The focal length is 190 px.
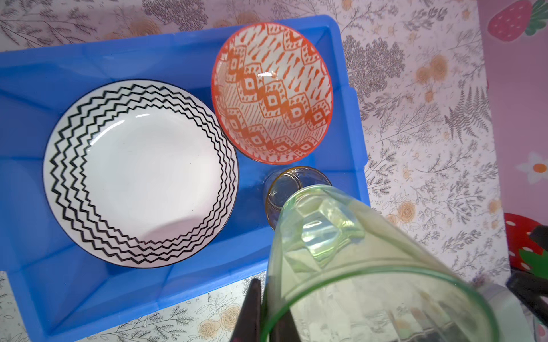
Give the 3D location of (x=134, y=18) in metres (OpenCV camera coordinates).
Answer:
(-0.179, -0.207, 0.263)

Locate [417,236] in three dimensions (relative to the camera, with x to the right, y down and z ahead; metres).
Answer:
(0.297, 0.104, 0.375)

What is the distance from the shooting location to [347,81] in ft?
0.73

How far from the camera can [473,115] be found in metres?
0.39

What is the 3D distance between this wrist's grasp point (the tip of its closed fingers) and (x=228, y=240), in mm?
209

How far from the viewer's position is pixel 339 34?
0.22 metres

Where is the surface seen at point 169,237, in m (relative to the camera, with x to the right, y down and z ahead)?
(-0.128, 0.072, 0.254)

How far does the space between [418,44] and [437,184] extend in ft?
0.83

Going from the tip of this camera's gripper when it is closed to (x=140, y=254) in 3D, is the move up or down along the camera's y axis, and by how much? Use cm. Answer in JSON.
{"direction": "down", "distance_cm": 3.5}

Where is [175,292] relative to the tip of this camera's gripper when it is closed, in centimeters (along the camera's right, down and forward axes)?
(-9.1, 5.8, 10.2)

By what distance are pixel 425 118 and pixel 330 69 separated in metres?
0.27

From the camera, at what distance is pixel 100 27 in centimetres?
25.6

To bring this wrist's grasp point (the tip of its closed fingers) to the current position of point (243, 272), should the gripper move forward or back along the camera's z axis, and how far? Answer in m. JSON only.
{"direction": "forward", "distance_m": 0.114}

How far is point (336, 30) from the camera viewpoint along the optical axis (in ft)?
0.72

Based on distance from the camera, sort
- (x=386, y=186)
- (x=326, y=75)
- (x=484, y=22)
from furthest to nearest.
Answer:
(x=484, y=22), (x=386, y=186), (x=326, y=75)

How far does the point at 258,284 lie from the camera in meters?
0.09

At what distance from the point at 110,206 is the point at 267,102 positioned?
228mm

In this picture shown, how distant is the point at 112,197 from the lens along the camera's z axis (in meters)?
0.24

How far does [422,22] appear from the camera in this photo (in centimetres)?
35.6

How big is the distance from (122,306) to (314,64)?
29.9cm

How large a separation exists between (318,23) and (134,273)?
372mm

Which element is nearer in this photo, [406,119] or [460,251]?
[406,119]

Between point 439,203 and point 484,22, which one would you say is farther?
point 484,22

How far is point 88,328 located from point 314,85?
0.32 m

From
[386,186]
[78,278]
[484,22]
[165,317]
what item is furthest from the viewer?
[484,22]

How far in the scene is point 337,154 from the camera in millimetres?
258

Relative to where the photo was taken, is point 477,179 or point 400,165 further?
point 477,179
